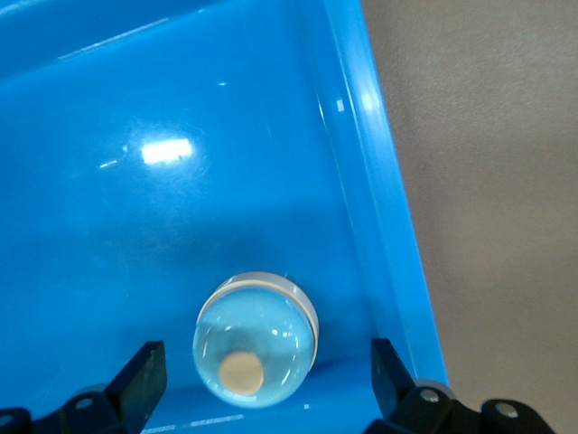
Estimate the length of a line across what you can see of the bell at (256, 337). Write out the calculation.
Actual span: about 6.2 cm
Edge pixels: (244, 406), (268, 273)
Span in pixels = sqrt((268 - 244)^2 + (406 - 273)^2) = 135 px
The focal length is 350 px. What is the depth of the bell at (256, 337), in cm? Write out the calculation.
Distance from the camera = focal length * actual span / span in pixels = 350 * 6.2 / 135 = 16.1 cm
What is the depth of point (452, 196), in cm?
16.9
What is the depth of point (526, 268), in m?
0.170
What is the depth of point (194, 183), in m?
0.181
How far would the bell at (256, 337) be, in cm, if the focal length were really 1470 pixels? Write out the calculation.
Distance from the camera = focal length * actual span / span in pixels = 1470 * 6.2 / 135 = 67.5 cm
